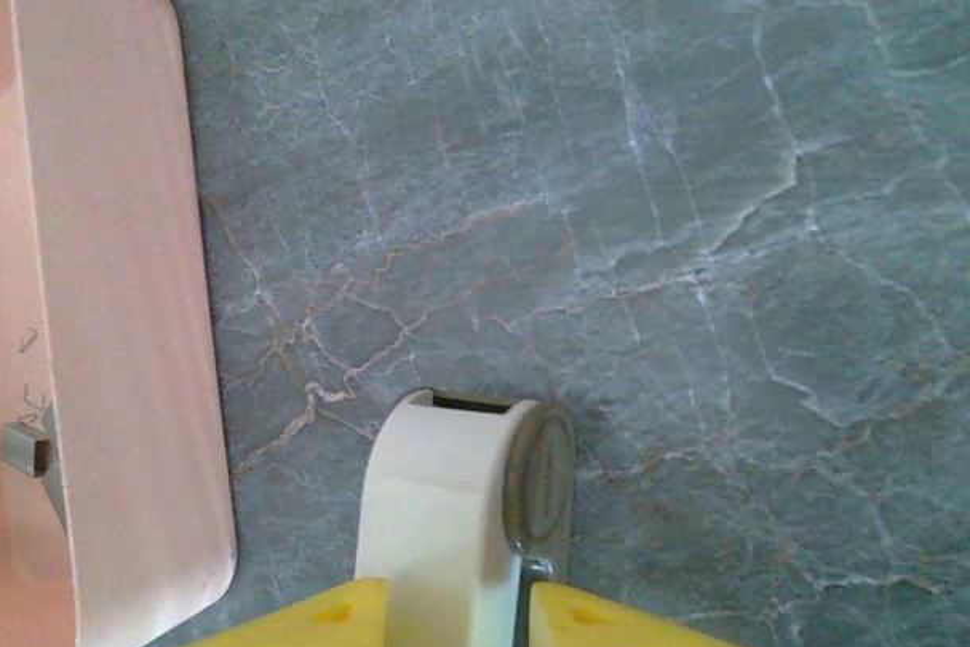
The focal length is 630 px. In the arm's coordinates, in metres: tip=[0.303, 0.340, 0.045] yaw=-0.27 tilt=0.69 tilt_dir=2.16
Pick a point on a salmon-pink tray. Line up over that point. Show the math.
Salmon-pink tray: at (123, 320)
Where the gripper would land: (467, 613)
Error right in the image ≈ -0.085 m
Error up in the image ≈ 0.047 m
Image right, in the arm's axes = (cos(yaw), sin(yaw)) = (cos(-0.27), sin(-0.27)) = (0.964, -0.267)
Image up, in the arm's axes = (-sin(yaw), cos(yaw)) = (0.267, 0.964)
Move = error right × image right + error up × image up = -0.085 × (0.964, -0.267) + 0.047 × (0.267, 0.964) = (-0.069, 0.068) m
New position = tip + move = (0.303, 0.340) + (-0.069, 0.068) = (0.234, 0.408) m
Length of the move = √((-0.069)² + 0.068²) = 0.097 m
Lined up before moving (within 0.02 m)? 0.097 ≥ 0.02, so no
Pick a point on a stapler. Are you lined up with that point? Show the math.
Stapler: at (451, 527)
Where the gripper would land: (467, 613)
Error right in the image ≈ -0.001 m
Error up in the image ≈ 0.014 m
Image right, in the arm's axes = (cos(yaw), sin(yaw)) = (cos(-0.27), sin(-0.27)) = (0.964, -0.267)
Image up, in the arm's axes = (-sin(yaw), cos(yaw)) = (0.267, 0.964)
Move = error right × image right + error up × image up = -0.001 × (0.964, -0.267) + 0.014 × (0.267, 0.964) = (0.003, 0.014) m
New position = tip + move = (0.303, 0.340) + (0.003, 0.014) = (0.306, 0.354) m
Length of the move = √(0.003² + 0.014²) = 0.014 m
Lined up (within 0.02 m)? 0.014 < 0.02, so yes
